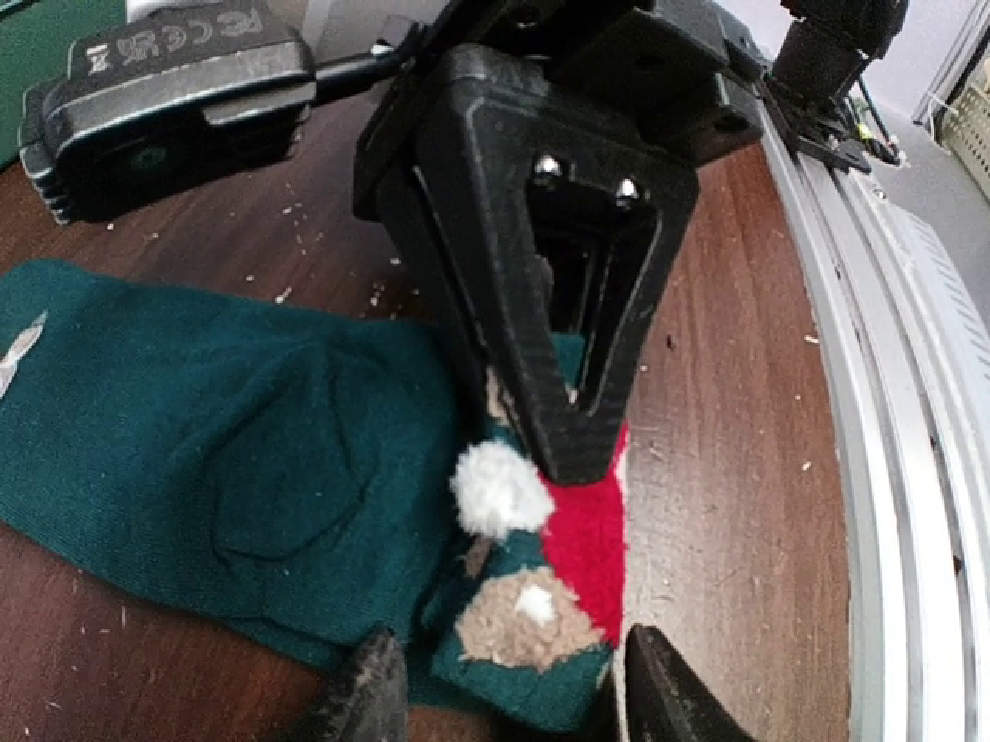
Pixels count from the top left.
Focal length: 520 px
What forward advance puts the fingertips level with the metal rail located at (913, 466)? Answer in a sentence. For the fingertips to be even with the metal rail located at (913, 466), the arm must advance 2.3 inches.
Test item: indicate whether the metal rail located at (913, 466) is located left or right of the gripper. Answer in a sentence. To reach the metal rail located at (913, 466), the hand has to go right.
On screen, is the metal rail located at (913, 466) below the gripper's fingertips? No.
